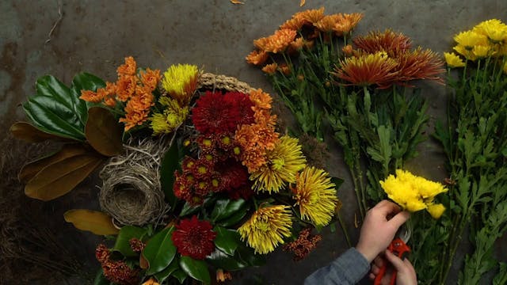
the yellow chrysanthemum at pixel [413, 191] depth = 44.0in
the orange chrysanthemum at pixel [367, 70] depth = 46.1in
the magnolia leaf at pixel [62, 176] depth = 45.3in
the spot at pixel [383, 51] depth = 47.3in
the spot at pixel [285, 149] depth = 42.1in
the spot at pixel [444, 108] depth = 50.0in
